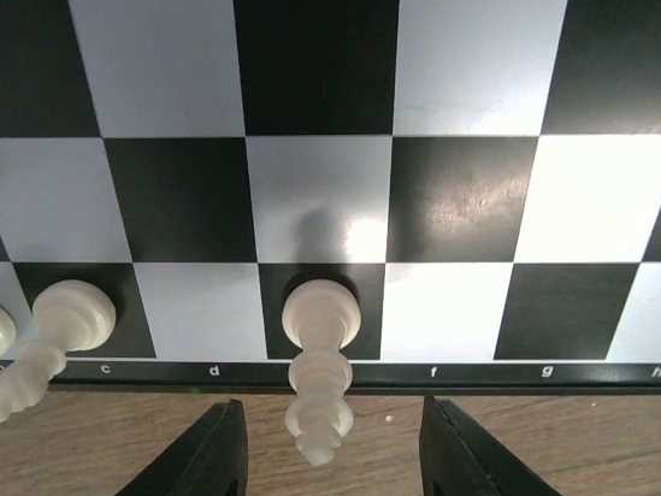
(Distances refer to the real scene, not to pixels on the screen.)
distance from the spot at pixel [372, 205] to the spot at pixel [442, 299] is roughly 3.2 cm
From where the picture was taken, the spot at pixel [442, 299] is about 12.1 cm away.
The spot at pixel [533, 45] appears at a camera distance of 9.2 cm.
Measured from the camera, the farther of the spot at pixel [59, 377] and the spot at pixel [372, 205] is the spot at pixel [59, 377].
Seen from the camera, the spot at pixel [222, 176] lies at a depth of 10.7 cm.
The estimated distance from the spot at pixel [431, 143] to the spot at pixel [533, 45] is 2.7 cm.
